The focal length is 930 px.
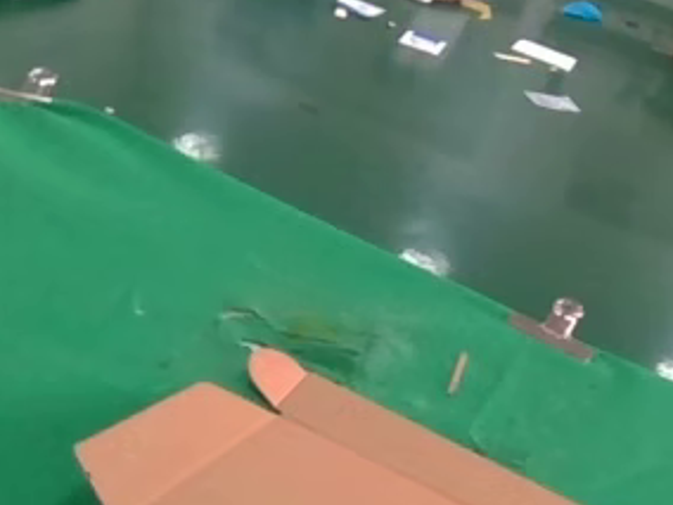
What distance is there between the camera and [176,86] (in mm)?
2923

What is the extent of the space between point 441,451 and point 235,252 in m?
0.252

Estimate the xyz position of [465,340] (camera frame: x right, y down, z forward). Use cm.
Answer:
(10.3, 7.0, 73.1)

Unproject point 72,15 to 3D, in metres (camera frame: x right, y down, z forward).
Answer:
(-0.840, -0.766, 3.195)

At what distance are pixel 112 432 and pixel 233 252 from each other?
0.872ft

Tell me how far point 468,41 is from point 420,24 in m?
0.216

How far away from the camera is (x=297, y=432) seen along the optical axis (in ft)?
1.968

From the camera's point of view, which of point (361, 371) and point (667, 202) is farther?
point (667, 202)

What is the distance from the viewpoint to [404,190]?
269.5cm

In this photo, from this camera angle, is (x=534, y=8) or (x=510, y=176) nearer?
(x=510, y=176)

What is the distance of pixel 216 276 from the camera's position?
73.6 centimetres

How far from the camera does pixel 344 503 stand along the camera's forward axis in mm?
541

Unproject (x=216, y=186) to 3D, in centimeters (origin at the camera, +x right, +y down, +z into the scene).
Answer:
(-10.2, -5.8, 85.0)

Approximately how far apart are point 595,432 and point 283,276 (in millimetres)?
273

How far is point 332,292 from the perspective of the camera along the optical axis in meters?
0.749

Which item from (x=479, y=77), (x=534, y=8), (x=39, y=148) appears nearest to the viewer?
(x=39, y=148)

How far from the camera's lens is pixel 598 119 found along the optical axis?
11.636ft

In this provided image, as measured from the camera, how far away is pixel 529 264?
2505 millimetres

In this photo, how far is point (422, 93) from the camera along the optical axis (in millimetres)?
3342

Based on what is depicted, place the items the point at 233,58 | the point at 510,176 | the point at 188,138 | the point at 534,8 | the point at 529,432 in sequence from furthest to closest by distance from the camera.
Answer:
the point at 534,8
the point at 233,58
the point at 510,176
the point at 188,138
the point at 529,432

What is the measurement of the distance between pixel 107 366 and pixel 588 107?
3.297 meters

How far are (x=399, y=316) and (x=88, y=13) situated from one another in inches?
109.33

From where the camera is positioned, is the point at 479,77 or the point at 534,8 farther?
the point at 534,8
